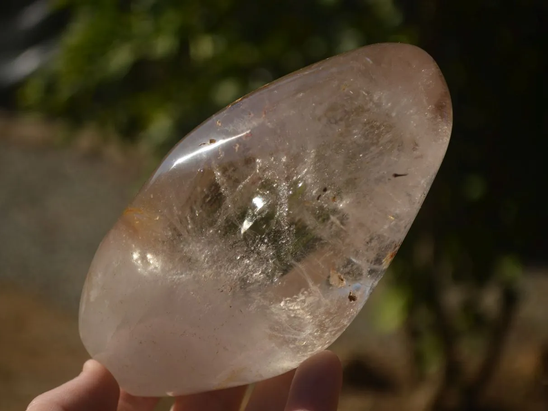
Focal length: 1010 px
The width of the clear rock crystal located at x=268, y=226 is 8.0 centimetres.
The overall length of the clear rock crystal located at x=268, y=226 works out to 14.5 centimetres.
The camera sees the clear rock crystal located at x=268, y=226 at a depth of 32.6 centimetres.
